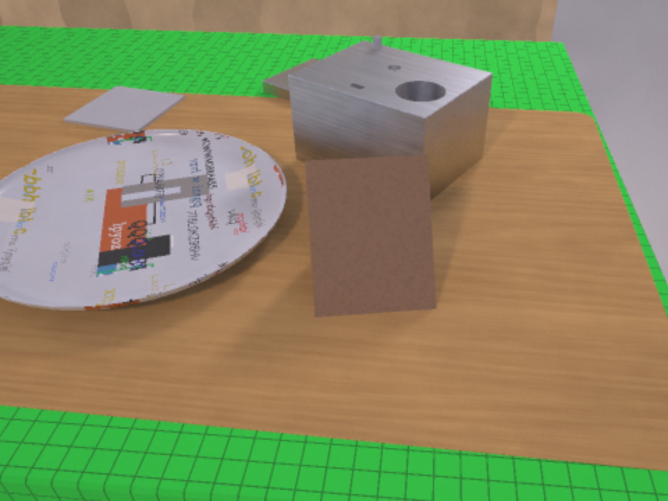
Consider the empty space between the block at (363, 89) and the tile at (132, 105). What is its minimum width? 14.5 centimeters.
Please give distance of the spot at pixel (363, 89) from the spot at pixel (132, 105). 25.3 centimeters.
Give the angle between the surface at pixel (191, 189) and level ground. 0°.
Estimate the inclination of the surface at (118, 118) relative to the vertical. 90°.
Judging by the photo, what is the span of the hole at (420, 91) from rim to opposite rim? 3.5 centimeters.
